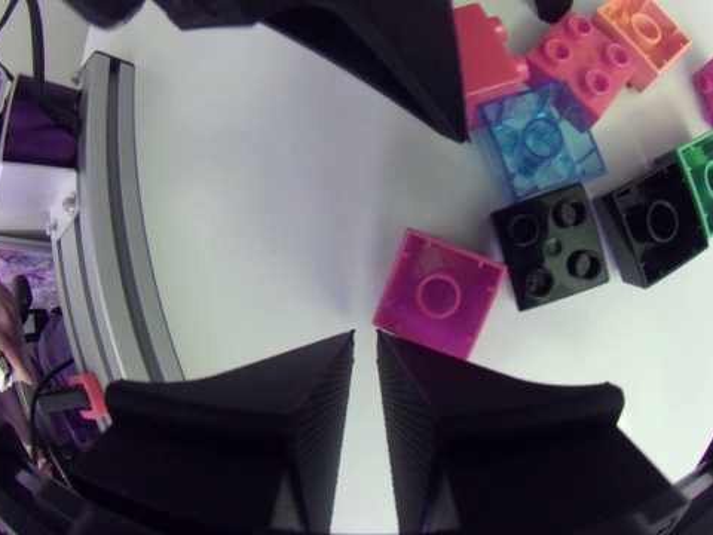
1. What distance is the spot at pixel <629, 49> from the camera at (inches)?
2.7 in.
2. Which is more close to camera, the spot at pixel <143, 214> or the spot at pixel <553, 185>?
The spot at pixel <553, 185>.
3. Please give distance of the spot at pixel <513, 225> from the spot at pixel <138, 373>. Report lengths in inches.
7.1 in.
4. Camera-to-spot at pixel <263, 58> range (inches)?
5.4 in.
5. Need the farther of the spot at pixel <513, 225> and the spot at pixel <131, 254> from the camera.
The spot at pixel <131, 254>.
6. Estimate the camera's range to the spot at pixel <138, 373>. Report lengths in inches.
5.6 in.
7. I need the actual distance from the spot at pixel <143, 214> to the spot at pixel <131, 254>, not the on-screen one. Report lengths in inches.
1.1 in.
